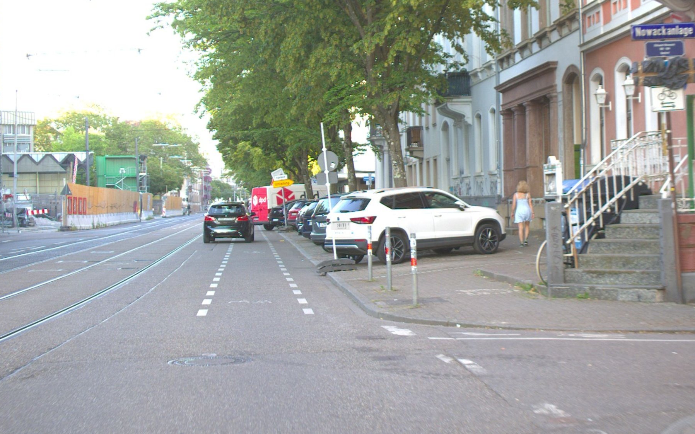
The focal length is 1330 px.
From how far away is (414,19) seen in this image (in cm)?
2802

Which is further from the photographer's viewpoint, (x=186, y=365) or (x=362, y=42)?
(x=362, y=42)

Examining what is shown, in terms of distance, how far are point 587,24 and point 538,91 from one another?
587 centimetres

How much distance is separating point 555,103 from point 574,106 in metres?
3.68

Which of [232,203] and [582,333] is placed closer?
[582,333]

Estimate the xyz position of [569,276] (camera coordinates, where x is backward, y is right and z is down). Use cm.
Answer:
(-1744, 292, 77)

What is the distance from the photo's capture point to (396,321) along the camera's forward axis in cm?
1609

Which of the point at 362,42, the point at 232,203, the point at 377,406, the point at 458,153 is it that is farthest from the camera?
the point at 458,153

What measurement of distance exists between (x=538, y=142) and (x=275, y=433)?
30695 mm

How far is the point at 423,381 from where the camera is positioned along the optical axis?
1062 cm

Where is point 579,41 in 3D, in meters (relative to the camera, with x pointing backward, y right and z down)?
(-33.73, 5.91, -4.44)

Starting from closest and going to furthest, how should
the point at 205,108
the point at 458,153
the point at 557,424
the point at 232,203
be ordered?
1. the point at 557,424
2. the point at 232,203
3. the point at 458,153
4. the point at 205,108

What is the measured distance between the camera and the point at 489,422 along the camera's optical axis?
8805mm

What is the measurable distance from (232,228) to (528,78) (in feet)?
48.7

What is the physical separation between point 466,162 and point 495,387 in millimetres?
42723

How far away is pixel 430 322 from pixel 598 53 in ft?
58.8

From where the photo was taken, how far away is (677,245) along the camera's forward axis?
1625 cm

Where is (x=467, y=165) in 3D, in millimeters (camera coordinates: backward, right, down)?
(-52785, 4761, -2032)

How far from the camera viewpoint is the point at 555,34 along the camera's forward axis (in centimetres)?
3614

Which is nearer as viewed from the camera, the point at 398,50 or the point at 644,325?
the point at 644,325

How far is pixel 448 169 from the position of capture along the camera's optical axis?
191 feet

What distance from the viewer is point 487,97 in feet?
155

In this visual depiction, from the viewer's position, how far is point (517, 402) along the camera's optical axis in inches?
382
